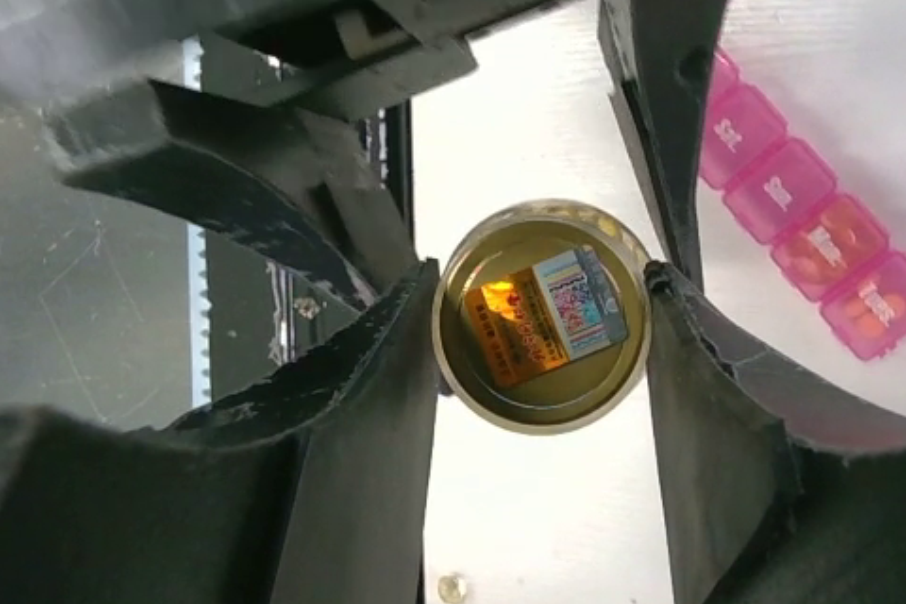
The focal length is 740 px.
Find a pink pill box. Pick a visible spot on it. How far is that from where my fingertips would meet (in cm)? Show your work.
Where the fingertips would meet: pixel (545, 276), depth ≈ 14.9 cm
Pink pill box: pixel (876, 295), depth ≈ 27.5 cm
Ahead = object depth - fingertip depth = 27.5 - 14.9 = 12.6 cm
Right of the fingertips ≈ 12.2 cm
Down from the fingertips ≈ 2.1 cm
Total distance = √(ahead² + right² + down²) = √(12.6² + 12.2² + 2.1²) = 17.7 cm
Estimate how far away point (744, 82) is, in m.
0.31
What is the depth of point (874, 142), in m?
0.30
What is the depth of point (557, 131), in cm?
34.0
